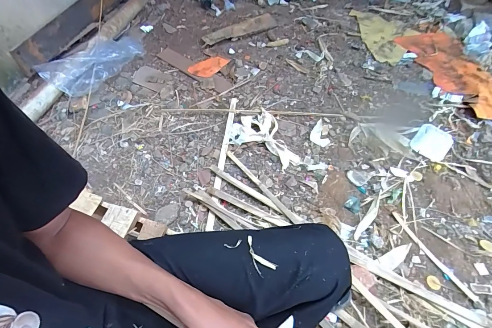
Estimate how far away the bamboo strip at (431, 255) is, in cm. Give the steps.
Opposite edges: (391, 213), (477, 303)
Physical size ≈ 37.7 cm
Size in pixels = √((477 - 391)² + (303 - 213)²) = 124 px
Focal length ≈ 280 px
Depth = focal length × physical size / size in pixels = 280 × 37.7 / 124 = 85.1 cm
